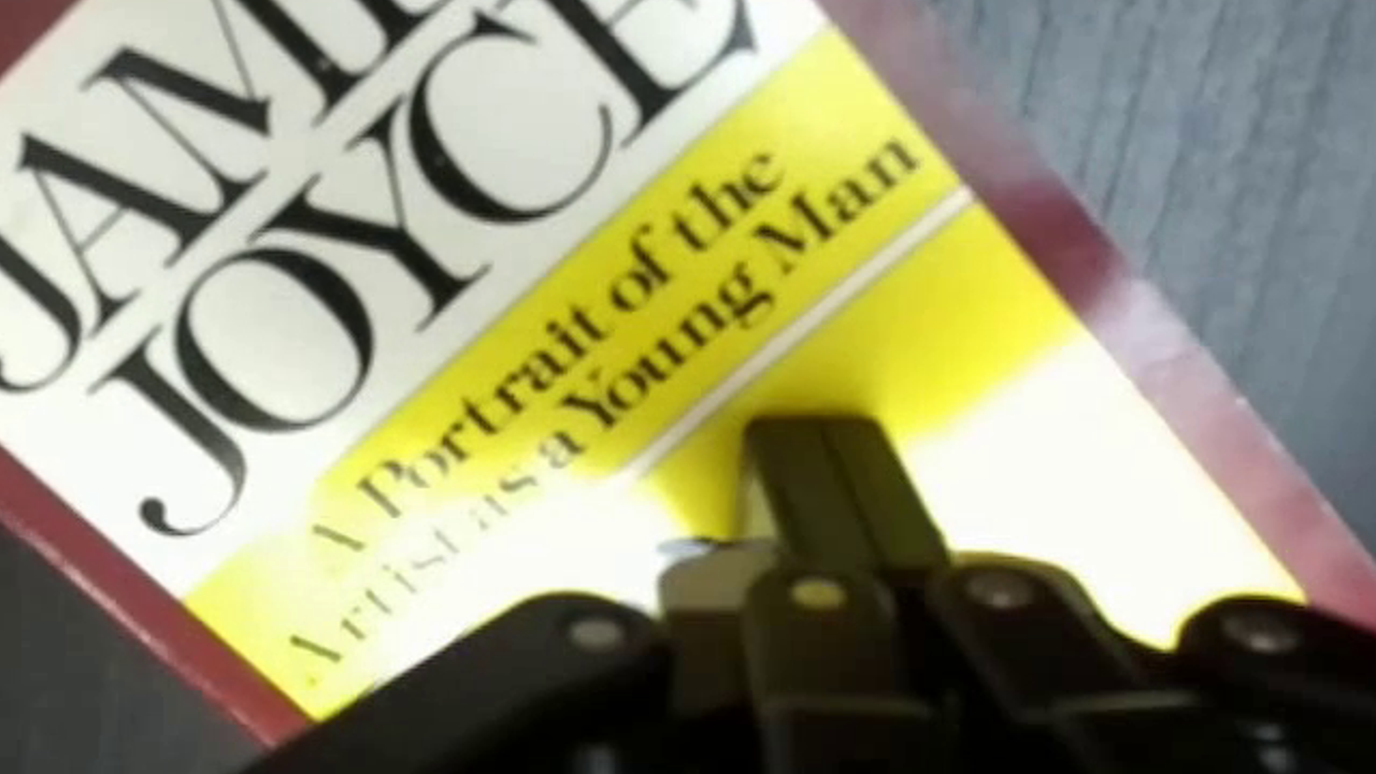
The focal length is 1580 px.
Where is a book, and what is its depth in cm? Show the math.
Location: (400, 155)
Endpoints: (260, 731), (940, 31)
Span in the image = √((940 - 260)² + (731 - 31)²) = 976 px
Physical span ≈ 10.7 cm
Depth = focal length · physical span / span in the image = 1580 · 10.7 / 976 = 17.3 cm
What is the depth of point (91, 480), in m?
0.17
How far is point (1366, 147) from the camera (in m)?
0.18
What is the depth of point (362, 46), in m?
0.15
